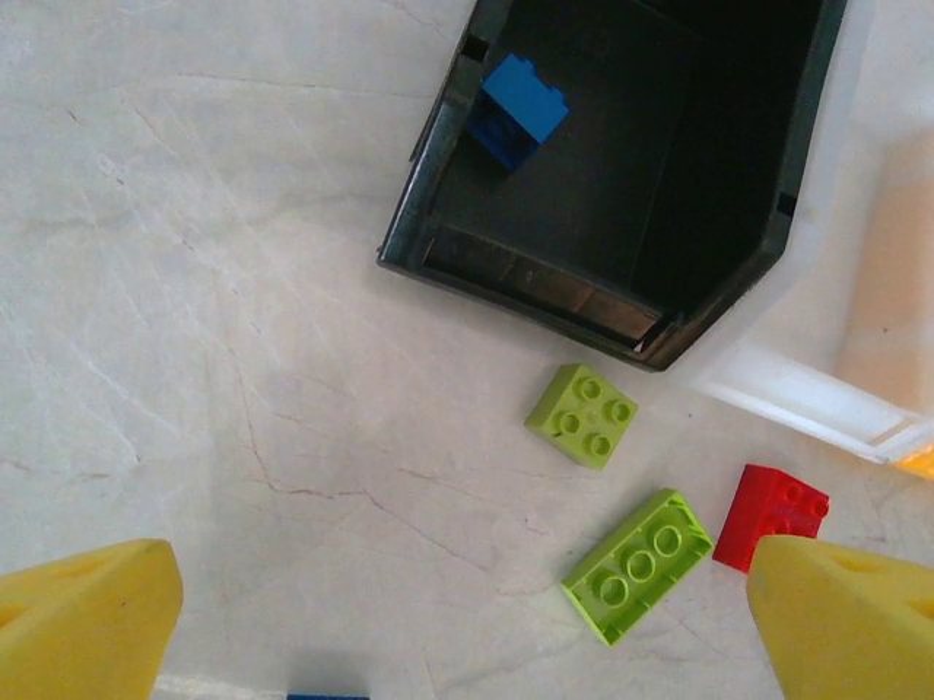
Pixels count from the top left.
(1) If a spotlight sweeping sideways lit the red lego located at column 774, row 503 first and then the blue lego located at column 517, row 113, which way was it moving, left or right?
Solution: left
(2) If you nudge a selection box from the red lego located at column 774, row 503 to the blue lego located at column 517, row 113 on this image using arrow keys, do you press left or right?
Solution: left
(3) After turning this image 90 degrees to the left, is the green lego located at column 637, row 565 in the bottom or top half?
Solution: top
